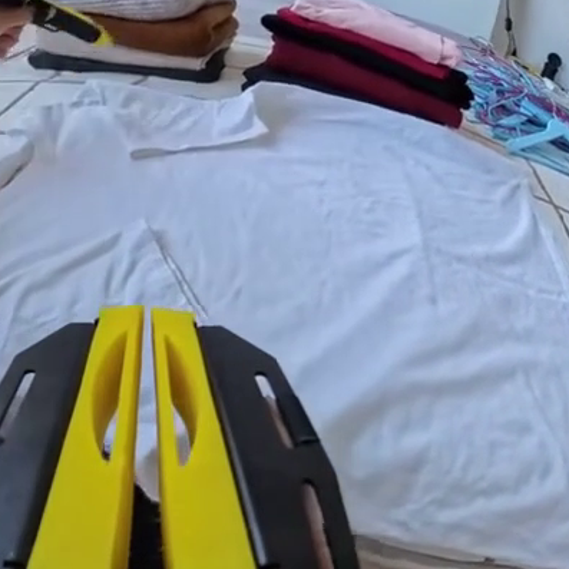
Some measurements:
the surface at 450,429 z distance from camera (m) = 0.322
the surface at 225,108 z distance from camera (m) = 0.576
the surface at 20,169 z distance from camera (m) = 0.424
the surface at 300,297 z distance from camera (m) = 0.354
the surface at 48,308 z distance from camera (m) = 0.305
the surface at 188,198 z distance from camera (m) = 0.422
